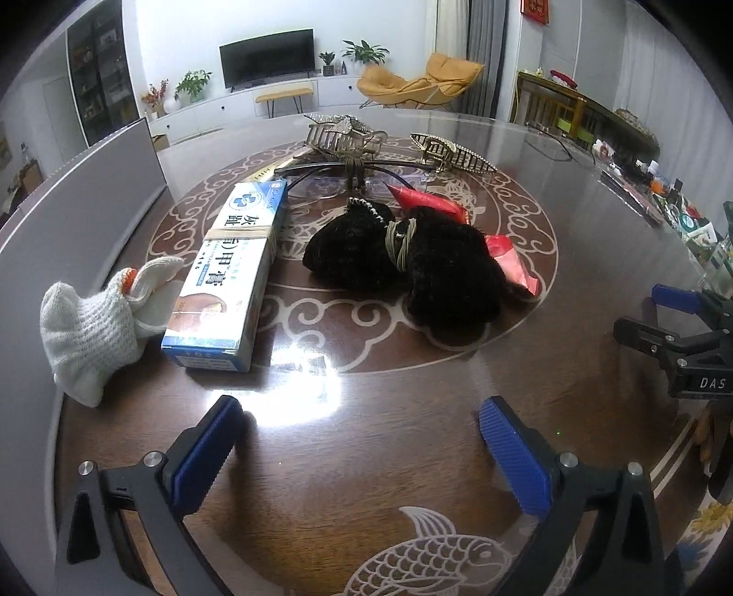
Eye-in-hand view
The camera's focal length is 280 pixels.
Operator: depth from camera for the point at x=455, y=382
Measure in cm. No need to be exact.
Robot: 13 cm
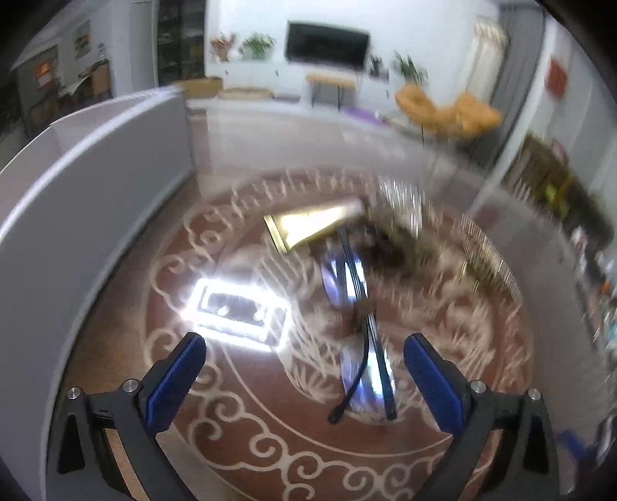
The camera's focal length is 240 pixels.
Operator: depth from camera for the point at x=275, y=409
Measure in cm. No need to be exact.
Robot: 12 cm
